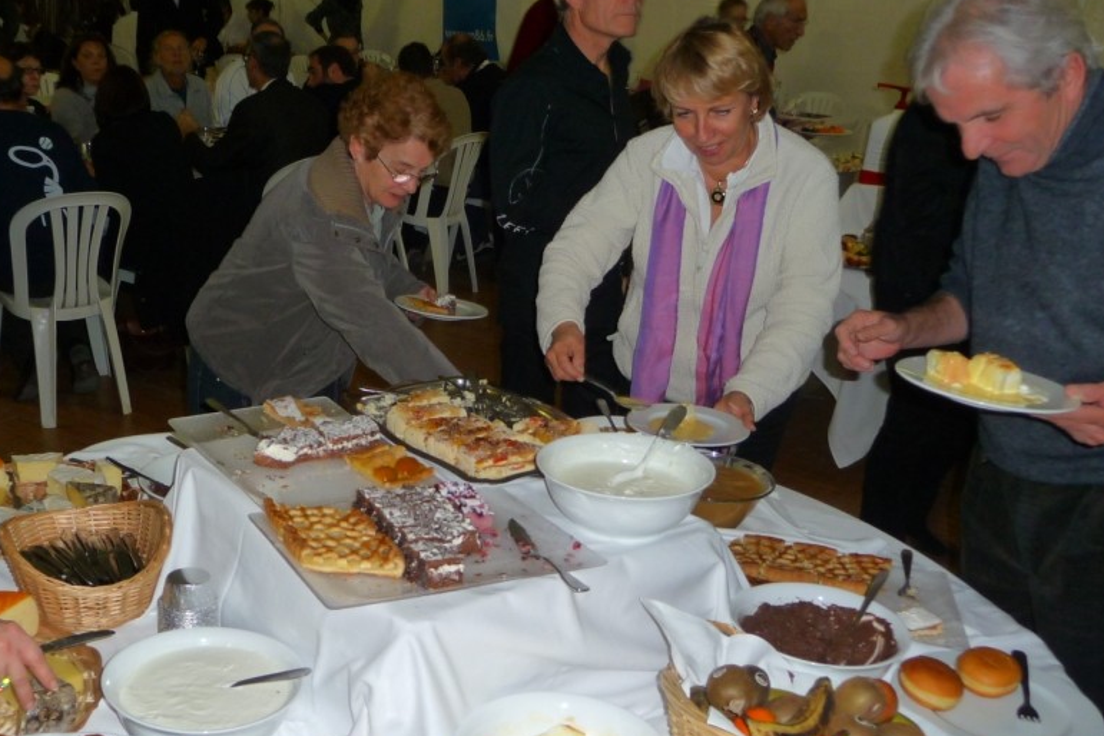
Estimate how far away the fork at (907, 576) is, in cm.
190.5
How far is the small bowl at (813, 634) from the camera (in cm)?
176.7
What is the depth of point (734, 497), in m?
1.966
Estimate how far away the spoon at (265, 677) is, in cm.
154.7
